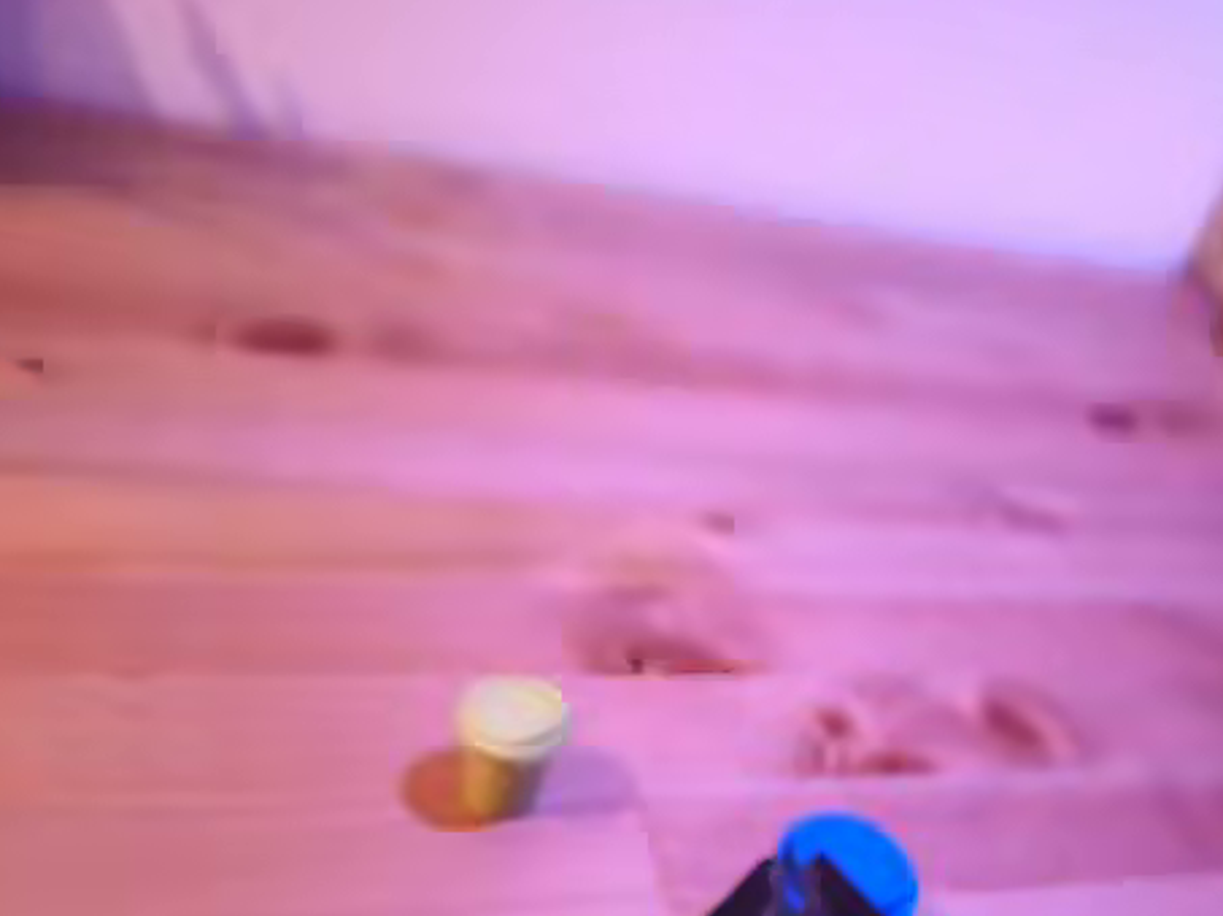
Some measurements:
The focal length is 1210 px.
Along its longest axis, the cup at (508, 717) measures 3.9 cm.
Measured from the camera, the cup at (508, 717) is 32.3 cm away.
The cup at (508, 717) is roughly 2.5 cm across.
